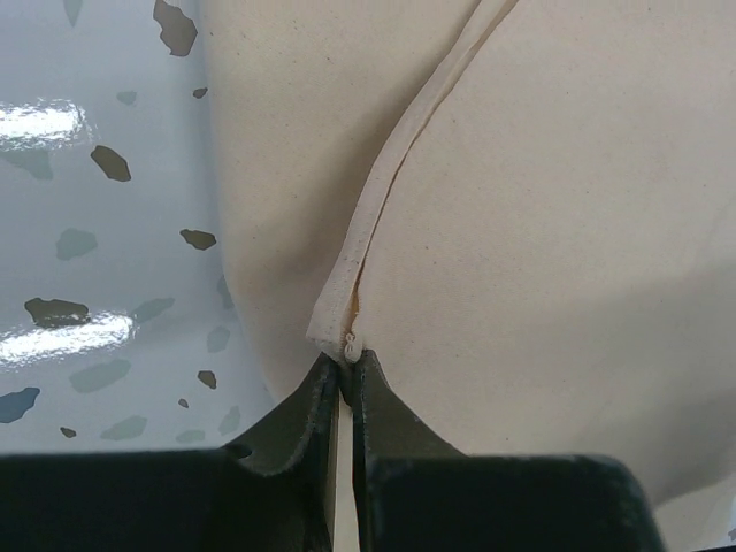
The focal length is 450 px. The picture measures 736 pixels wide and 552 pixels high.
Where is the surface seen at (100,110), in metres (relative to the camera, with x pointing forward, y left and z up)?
(0.147, 0.091, 0.056)

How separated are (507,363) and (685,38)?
162 mm

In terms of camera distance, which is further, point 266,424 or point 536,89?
point 536,89

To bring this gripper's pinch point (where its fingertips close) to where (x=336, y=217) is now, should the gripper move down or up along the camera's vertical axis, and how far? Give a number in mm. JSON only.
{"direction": "up", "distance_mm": 47}

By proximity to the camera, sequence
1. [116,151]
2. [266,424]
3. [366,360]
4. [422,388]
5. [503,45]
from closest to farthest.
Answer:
1. [266,424]
2. [366,360]
3. [116,151]
4. [503,45]
5. [422,388]

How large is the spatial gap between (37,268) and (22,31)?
7.4 cm

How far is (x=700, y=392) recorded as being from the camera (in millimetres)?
250

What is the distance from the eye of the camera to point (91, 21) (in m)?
0.139

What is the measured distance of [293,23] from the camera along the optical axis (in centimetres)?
14.7

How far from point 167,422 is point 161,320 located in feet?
0.150

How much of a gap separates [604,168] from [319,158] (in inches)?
4.96

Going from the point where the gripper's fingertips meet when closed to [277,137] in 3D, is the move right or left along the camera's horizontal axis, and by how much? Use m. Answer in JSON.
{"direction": "left", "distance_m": 0.025}

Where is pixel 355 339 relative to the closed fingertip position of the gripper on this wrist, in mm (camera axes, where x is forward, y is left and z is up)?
(8, -1, 3)

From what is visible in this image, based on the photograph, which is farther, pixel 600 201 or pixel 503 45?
pixel 600 201

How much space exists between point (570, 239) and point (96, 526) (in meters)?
0.202

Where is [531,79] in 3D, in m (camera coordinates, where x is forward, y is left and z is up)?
(0.178, -0.063, 0.080)

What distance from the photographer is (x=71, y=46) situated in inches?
5.49

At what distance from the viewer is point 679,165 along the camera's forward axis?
20.4 centimetres

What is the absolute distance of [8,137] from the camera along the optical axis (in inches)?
5.51

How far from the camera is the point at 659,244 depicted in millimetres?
213

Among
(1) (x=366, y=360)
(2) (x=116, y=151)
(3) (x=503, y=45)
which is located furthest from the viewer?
(3) (x=503, y=45)

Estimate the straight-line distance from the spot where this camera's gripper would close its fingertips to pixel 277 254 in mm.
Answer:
45

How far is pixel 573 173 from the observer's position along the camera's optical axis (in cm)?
19.2

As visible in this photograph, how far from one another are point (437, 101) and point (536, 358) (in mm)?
125

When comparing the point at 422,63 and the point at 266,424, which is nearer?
the point at 266,424

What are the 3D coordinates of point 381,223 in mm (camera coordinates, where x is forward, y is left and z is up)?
(169, -2, 21)

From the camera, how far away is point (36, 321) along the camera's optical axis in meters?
0.157
